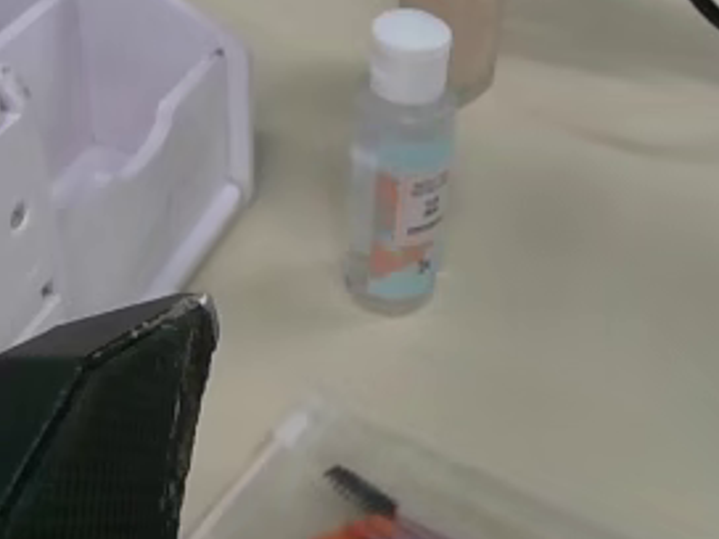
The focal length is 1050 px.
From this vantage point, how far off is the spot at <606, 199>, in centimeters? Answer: 41.1 centimeters
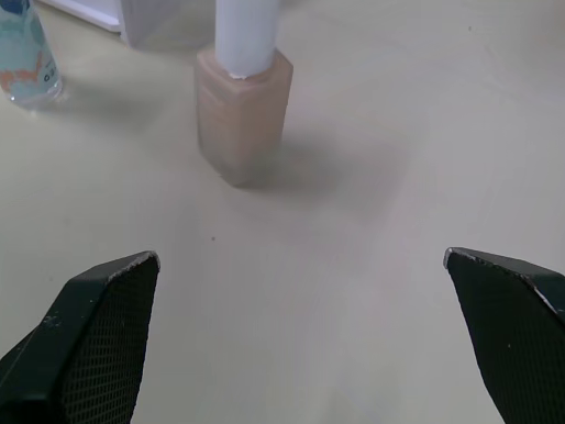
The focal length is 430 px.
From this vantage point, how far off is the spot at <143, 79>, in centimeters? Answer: 26.1 centimeters
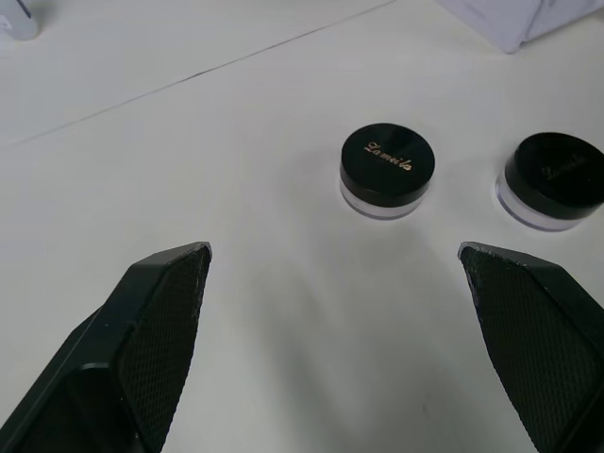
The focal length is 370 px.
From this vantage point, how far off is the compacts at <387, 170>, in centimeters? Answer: 20.2 centimeters
